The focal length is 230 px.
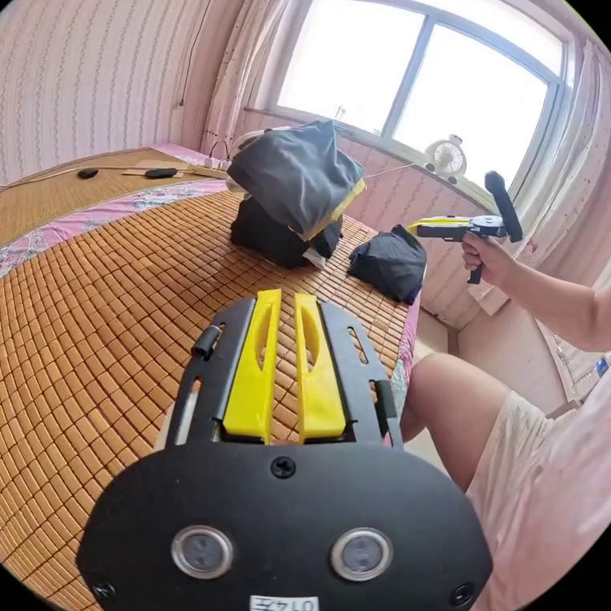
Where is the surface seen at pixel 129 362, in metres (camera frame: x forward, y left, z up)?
(0.274, 0.267, -0.092)

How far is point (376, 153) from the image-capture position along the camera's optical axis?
121.6cm

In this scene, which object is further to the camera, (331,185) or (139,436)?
(331,185)

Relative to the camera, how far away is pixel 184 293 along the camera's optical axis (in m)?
0.400

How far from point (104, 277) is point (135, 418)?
1.001 ft

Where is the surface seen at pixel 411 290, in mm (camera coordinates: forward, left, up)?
(615, -311, 41)

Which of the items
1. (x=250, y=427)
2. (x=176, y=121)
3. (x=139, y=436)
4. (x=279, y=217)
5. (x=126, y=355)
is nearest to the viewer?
(x=250, y=427)

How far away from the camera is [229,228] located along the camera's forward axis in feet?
2.005

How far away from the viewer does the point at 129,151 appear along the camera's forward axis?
956 mm

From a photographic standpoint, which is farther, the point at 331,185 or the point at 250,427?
the point at 331,185

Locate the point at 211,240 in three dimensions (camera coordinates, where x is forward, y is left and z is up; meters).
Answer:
(0.547, 0.250, 0.170)

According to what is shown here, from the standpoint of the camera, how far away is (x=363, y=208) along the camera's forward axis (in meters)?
1.459

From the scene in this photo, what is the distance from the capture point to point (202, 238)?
0.542m

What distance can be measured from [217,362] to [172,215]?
2.261ft

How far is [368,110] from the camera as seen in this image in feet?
3.893

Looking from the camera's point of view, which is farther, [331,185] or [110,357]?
[331,185]

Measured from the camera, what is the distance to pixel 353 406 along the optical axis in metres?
0.069

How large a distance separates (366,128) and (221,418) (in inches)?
72.34

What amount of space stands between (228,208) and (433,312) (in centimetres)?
160.5

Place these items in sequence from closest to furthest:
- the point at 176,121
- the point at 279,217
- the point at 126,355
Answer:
the point at 126,355
the point at 279,217
the point at 176,121

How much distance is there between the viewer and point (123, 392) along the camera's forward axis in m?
0.241

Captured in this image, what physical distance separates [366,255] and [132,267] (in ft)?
1.945

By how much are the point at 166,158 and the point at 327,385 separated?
146.3 cm
